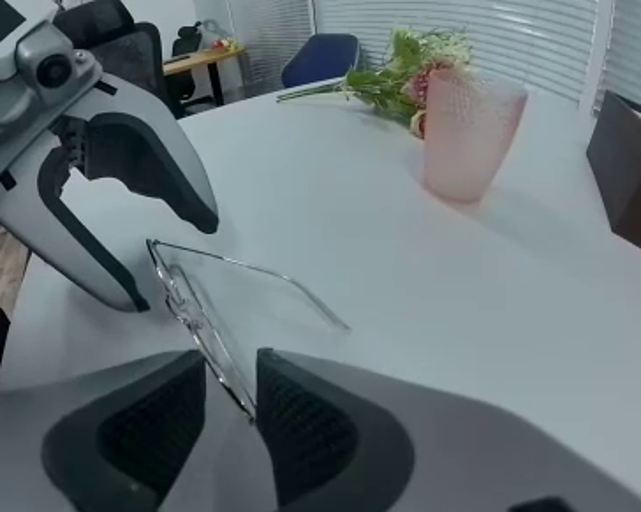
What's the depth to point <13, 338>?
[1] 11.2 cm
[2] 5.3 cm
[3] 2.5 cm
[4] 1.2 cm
1

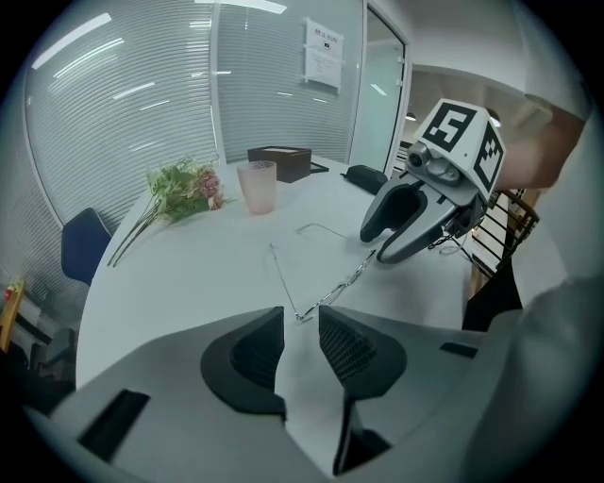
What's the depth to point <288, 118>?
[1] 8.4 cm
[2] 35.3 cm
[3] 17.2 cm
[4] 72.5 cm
4

